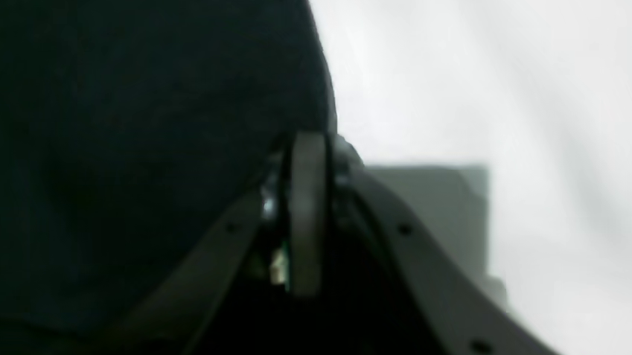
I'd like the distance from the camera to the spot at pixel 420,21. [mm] 172 mm.
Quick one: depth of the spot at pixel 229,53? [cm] 16.7 cm.
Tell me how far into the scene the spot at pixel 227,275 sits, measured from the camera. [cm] 7.2 cm.
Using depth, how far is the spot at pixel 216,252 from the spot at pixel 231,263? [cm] 0.5 cm.
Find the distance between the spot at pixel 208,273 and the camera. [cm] 7.3 cm.
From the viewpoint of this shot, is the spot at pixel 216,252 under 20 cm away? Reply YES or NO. YES.
